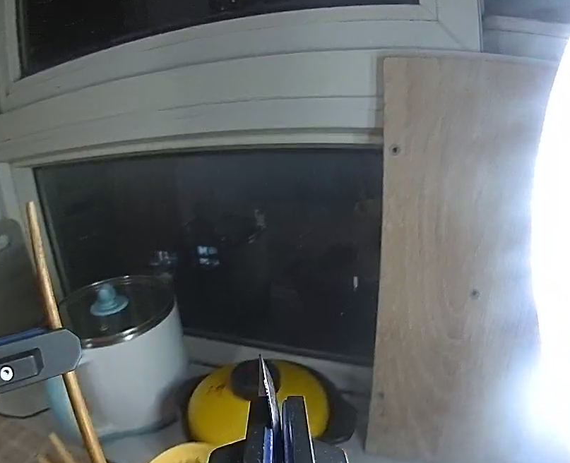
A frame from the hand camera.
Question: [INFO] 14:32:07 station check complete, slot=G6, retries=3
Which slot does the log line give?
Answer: G6

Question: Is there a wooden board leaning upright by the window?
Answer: Yes, there is.

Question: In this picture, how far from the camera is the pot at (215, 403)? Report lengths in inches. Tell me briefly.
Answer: Maybe 15.5 inches.

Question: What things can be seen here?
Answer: Yellow pot, white pot with glass lid, wooden stick, wooden board, window, gripper

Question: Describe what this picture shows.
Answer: A gripper points toward a yellow lidded pot and a white pot with a glass lid, set in front of a dark window with a wooden board to the right.

